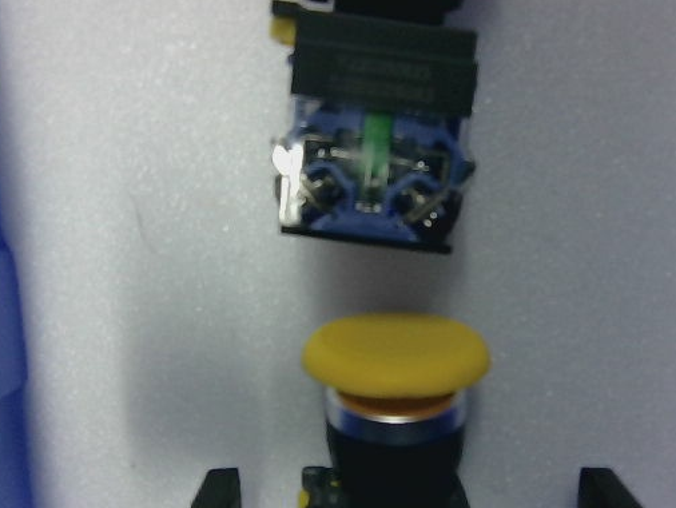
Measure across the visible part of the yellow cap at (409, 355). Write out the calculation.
True span ≈ 4.7 cm
Opposite edges: (302, 355), (488, 355)
Span in pixels = 488 - 302 = 186 px
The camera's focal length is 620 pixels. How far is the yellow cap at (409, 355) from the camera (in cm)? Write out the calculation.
Distance from the camera = focal length * true span / span in pixels = 620 * 4.7 / 186 = 15.7 cm
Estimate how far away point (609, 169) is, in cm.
17.4
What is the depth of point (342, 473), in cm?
15.5
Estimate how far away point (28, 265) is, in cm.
17.5
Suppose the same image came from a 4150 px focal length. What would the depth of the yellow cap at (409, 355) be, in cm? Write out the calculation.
Distance from the camera = focal length * true span / span in pixels = 4150 * 4.7 / 186 = 104.9 cm
